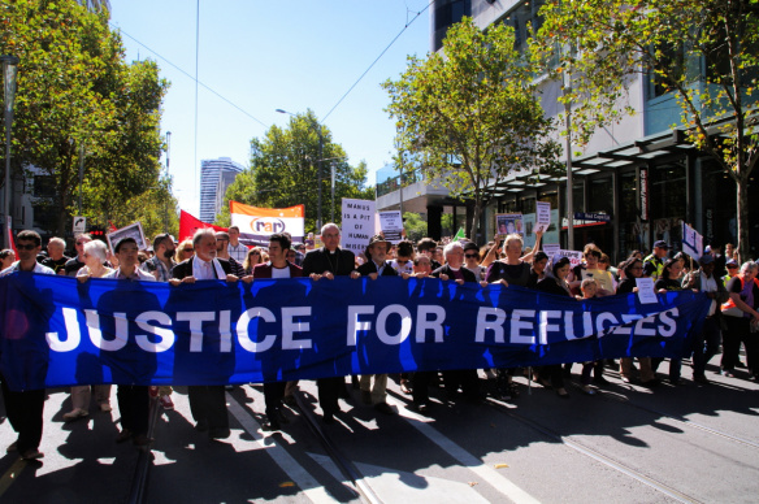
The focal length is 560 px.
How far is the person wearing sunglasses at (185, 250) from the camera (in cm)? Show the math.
Edge pixels: (184, 239), (184, 260)
True size ≈ 26.2 cm
Apparent size = 260 - 239 = 21 px
Distance = focal length * true size / apparent size = 560 * 26.2 / 21 = 698.7 cm
